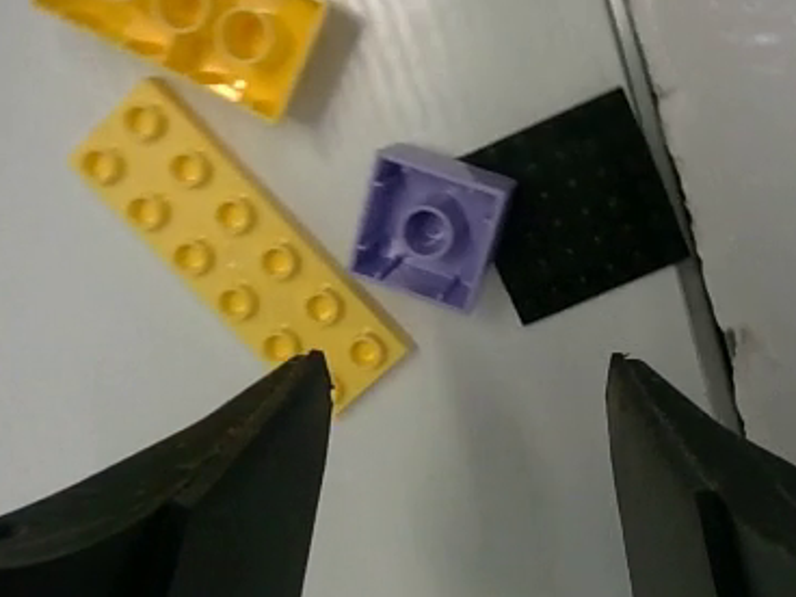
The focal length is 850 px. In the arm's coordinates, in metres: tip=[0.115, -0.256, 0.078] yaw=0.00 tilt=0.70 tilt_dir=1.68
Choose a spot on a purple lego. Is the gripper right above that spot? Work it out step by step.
Purple lego: at (435, 210)
Spot straight below the gripper: (502, 293)
Gap right in the picture ≈ -0.013 m
Gap up in the picture ≈ 0.024 m
Picture right, in the arm's axes = (cos(yaw), sin(yaw)) = (cos(0.00), sin(0.00)) = (1.000, 0.000)
Picture up, in the arm's axes = (-sin(yaw), cos(yaw)) = (0.000, 1.000)
Move = gap right × picture right + gap up × picture up = -0.013 × (1.000, 0.000) + 0.024 × (0.000, 1.000) = (-0.013, 0.024) m
Goal = tip + move = (0.115, -0.256) + (-0.013, 0.024) = (0.102, -0.232) m
Distance to move = √((-0.013)² + 0.024²) = 0.027 m
Lined up (within 0.02 m)? 0.027 ≥ 0.02, so no
